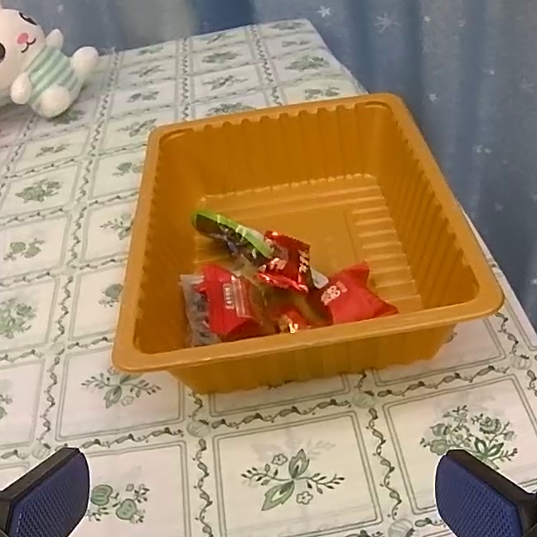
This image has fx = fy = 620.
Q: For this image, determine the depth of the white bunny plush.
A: 63.0 centimeters
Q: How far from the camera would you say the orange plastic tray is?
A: 51.9 centimeters
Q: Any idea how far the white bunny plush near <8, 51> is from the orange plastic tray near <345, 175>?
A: 42.1 centimeters
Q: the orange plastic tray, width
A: 21.0 centimeters
